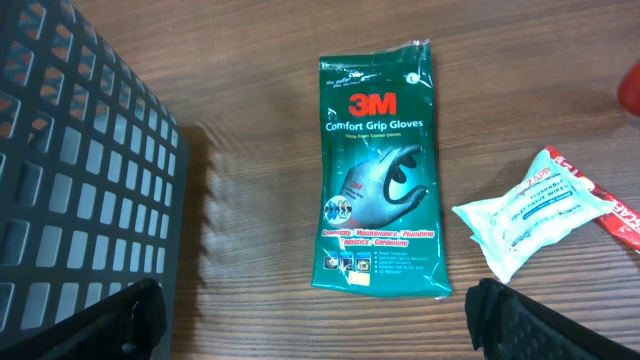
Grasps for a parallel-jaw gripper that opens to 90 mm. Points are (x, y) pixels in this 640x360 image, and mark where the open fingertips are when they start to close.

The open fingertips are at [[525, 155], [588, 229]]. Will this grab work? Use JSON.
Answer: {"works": true}

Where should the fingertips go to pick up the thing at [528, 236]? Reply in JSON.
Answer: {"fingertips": [[498, 185], [558, 253]]}

